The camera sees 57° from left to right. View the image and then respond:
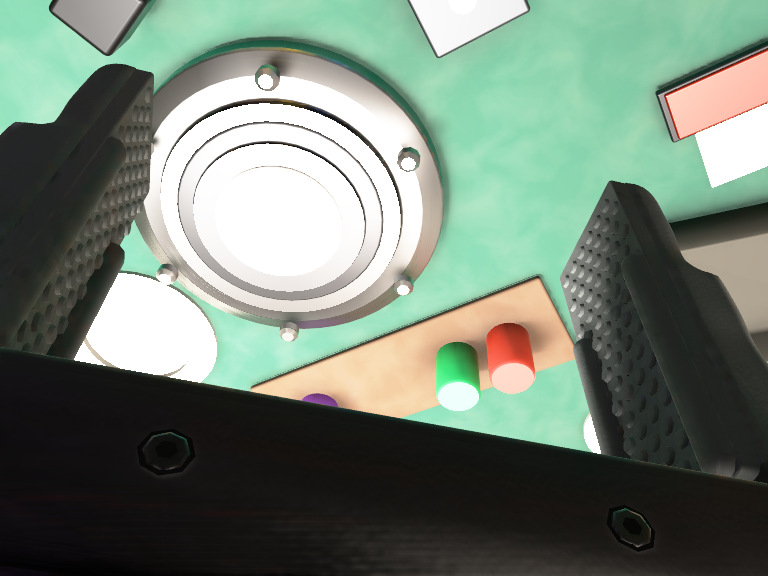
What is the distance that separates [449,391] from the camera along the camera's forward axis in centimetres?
72.1

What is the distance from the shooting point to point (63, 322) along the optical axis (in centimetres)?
10.9

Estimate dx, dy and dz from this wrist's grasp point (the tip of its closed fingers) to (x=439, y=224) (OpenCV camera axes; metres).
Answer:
(0.054, -0.037, 0.508)

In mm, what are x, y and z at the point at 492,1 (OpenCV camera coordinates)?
(82, -216, 530)

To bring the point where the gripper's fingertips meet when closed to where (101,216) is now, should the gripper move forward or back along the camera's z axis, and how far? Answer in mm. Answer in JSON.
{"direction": "back", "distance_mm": 33}

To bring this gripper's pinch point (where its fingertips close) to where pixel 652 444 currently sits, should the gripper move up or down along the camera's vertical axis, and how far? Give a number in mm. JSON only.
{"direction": "down", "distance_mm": 47}

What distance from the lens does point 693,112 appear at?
586mm

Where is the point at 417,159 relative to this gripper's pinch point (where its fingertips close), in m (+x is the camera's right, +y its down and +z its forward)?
(0.030, -0.086, 0.439)

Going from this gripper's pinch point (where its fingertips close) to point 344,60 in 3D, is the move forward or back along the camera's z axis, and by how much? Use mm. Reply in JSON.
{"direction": "forward", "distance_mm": 431}

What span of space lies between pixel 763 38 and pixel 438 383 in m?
0.42

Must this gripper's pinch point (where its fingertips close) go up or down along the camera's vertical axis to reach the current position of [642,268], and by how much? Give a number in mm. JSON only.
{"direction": "down", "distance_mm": 19}

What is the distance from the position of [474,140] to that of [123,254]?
1.738 feet

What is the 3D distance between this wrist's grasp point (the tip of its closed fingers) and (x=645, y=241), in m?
0.06

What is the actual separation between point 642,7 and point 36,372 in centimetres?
58.9

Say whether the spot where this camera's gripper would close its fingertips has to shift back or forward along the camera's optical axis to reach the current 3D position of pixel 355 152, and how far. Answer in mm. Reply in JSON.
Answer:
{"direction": "forward", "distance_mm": 448}

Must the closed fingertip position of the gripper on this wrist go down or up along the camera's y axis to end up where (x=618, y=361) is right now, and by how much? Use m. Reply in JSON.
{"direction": "down", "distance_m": 0.036}

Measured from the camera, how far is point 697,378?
10.4cm

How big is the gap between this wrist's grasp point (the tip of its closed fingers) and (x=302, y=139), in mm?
457

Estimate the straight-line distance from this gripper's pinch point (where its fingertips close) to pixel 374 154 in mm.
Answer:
458

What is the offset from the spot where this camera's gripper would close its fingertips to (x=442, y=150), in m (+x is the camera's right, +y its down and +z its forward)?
(0.055, -0.102, 0.484)
